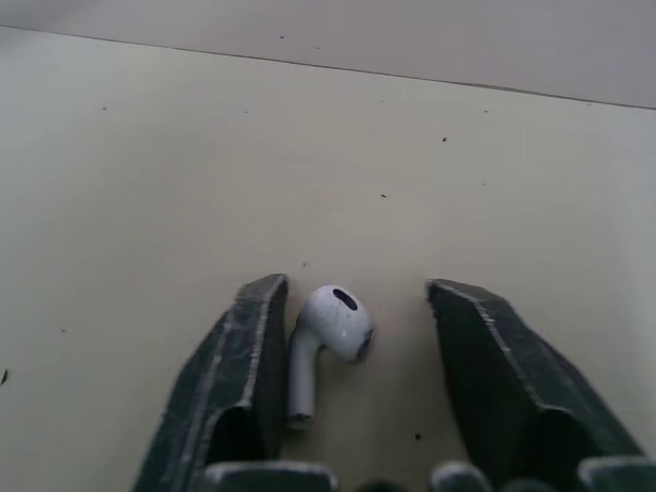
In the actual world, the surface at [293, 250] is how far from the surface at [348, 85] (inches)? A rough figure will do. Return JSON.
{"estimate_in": 3}
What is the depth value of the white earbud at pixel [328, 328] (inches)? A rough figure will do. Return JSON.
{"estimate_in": 3}
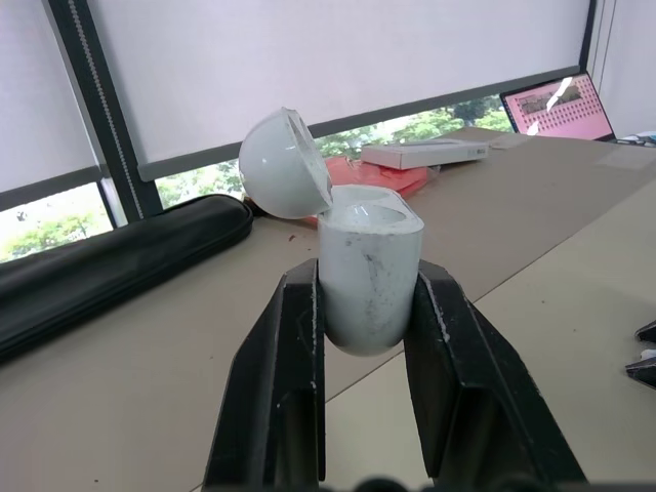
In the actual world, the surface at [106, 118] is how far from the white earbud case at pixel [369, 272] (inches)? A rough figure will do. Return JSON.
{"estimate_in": 25}
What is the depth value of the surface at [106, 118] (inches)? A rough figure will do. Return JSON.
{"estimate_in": 23}
